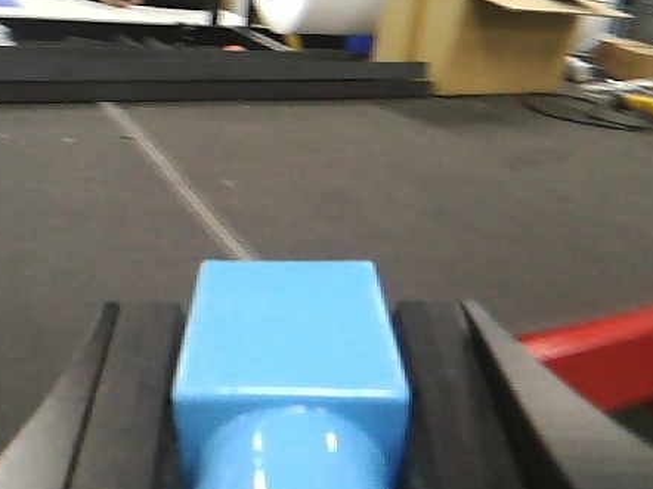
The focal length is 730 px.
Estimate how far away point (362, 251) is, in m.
0.919
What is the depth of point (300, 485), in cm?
7.7
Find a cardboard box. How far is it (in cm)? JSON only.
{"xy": [486, 40], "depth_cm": 178.4}
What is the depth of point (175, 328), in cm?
10.1
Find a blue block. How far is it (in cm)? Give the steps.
Location: (290, 368)
Opposite edges: (173, 398), (408, 398)
Apparent size = 408 - 173 = 235 px
True size ≈ 2.8 cm
Depth = focal length * true size / apparent size = 730 * 2.8 / 235 = 8.7 cm
